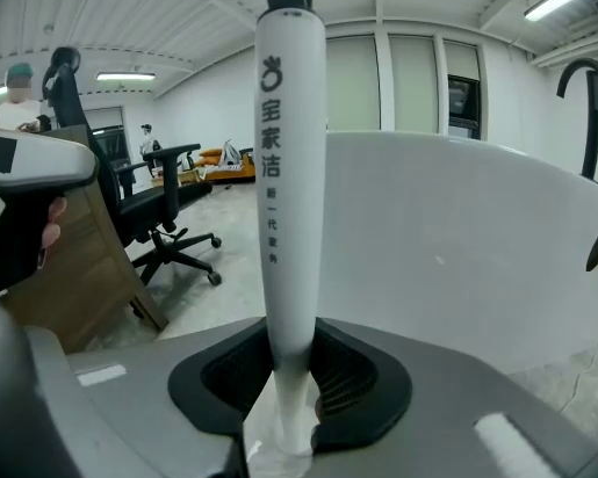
- The office chair seen at (x=159, y=217) or pixel (x=351, y=137), which one's closer?
- pixel (x=351, y=137)
- What's the depth of pixel (x=302, y=103) in this frame?
- ~58 millimetres
- How distant is the office chair seen at (x=159, y=217) from pixel (x=368, y=103)?
- ~3177 millimetres
